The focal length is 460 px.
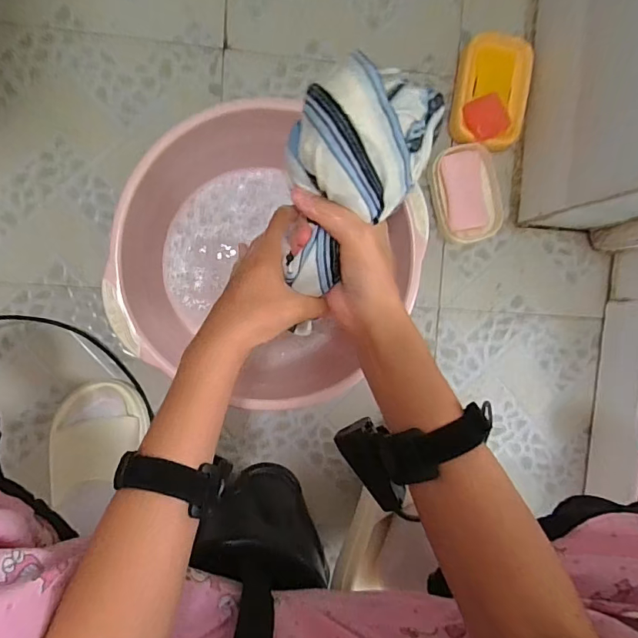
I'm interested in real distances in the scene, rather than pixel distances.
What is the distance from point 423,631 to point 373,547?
0.183 meters

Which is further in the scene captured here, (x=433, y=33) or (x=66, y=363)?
(x=433, y=33)

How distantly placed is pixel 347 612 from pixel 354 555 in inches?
5.70

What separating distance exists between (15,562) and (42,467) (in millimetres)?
348

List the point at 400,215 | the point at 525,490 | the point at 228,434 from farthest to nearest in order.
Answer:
the point at 525,490 → the point at 228,434 → the point at 400,215

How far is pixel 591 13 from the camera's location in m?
0.546

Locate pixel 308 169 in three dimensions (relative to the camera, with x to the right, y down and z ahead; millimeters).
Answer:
(-9, -101, 321)

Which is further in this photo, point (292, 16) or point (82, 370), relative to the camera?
point (292, 16)

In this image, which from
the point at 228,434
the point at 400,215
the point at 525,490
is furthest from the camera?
the point at 525,490

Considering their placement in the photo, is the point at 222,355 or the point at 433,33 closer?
the point at 222,355

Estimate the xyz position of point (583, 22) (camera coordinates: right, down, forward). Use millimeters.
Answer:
(287, -323, 555)

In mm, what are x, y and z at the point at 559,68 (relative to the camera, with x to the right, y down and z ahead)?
(279, -292, 586)

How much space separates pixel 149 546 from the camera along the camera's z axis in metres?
0.256

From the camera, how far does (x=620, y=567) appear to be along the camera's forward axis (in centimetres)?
32.6

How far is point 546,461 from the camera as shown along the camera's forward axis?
0.665 m

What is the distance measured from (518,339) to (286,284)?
411 millimetres

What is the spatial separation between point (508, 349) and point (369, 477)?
1.209 feet

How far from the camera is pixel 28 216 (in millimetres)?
535

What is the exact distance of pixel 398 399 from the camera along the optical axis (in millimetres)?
327

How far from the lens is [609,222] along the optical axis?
60.5 centimetres

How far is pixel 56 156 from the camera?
21.32 inches

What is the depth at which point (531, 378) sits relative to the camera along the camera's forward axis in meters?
0.652

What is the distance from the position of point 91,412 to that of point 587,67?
2.212 ft
